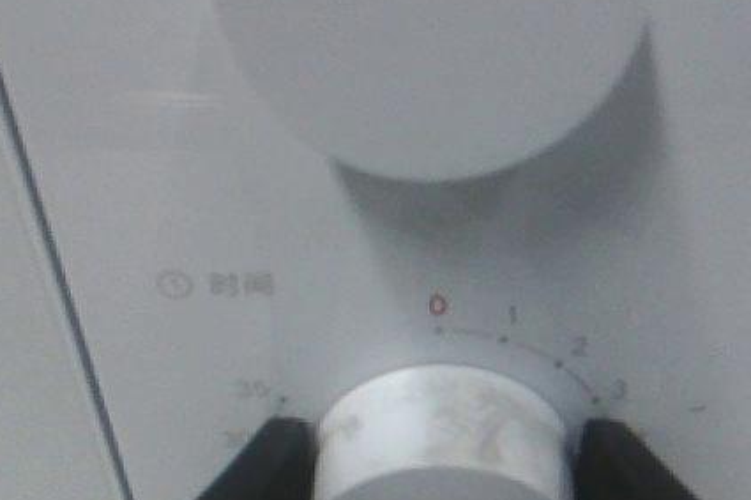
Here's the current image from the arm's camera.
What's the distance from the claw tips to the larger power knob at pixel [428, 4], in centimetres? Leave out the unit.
7.2
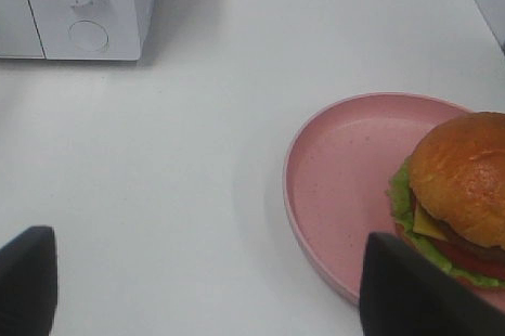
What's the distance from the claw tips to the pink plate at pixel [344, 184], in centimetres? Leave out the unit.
32.4
